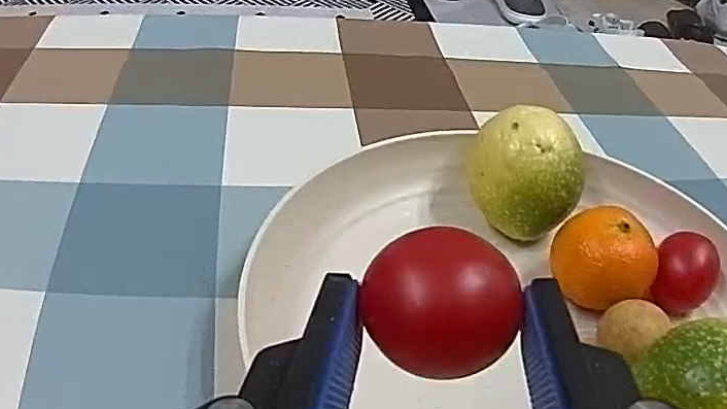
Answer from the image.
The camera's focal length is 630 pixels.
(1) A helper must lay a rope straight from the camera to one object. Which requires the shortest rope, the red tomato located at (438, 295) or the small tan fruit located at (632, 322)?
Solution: The red tomato.
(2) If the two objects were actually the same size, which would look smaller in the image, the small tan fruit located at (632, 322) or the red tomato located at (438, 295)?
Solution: The small tan fruit.
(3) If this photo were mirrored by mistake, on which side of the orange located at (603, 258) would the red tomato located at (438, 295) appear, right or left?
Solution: Right.
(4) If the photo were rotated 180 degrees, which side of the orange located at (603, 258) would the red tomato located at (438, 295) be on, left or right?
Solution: Right.
